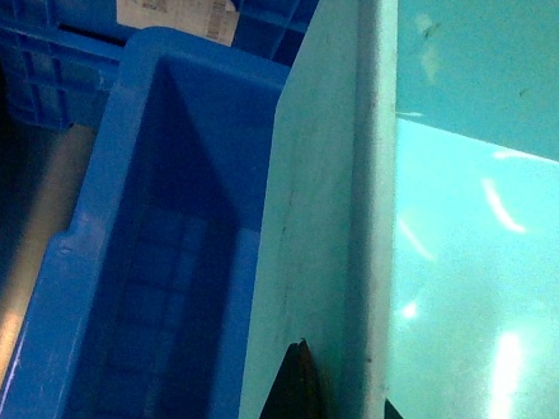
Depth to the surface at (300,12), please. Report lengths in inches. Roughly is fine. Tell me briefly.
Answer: The depth of the surface at (300,12) is 16 in.
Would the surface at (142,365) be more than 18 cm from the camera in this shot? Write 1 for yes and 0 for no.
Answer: 1
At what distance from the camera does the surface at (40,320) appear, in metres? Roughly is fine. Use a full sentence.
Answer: Measured from the camera, the surface at (40,320) is 0.19 m away.
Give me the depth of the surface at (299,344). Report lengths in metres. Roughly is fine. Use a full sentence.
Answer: From the viewpoint of this photo, the surface at (299,344) is 0.09 m away.
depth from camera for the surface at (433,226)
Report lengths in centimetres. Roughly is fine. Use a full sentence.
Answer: Along the camera's viewing axis, the surface at (433,226) is 19 cm out.
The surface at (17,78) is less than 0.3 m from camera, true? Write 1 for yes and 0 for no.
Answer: 0
